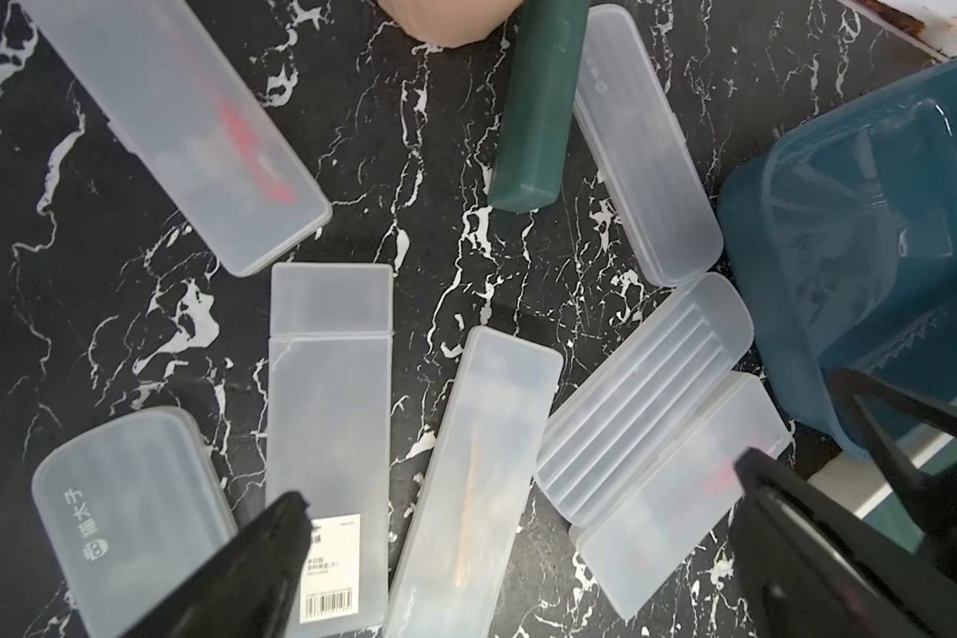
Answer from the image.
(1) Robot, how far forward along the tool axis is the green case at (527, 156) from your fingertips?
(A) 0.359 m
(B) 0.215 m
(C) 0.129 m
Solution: (B)
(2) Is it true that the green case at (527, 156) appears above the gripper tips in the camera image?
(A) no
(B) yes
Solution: (B)
